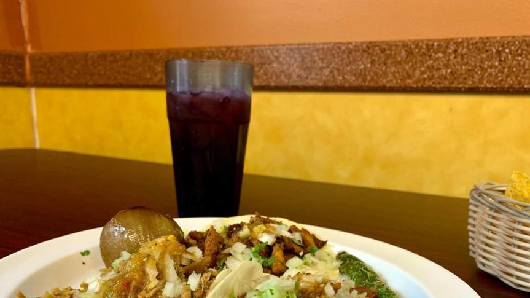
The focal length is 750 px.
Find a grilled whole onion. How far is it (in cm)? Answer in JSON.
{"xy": [134, 231], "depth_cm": 53.7}
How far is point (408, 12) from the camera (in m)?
0.840
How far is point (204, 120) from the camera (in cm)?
64.0
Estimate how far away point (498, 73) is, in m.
0.796
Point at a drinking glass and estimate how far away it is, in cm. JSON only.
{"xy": [208, 133], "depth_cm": 64.3}
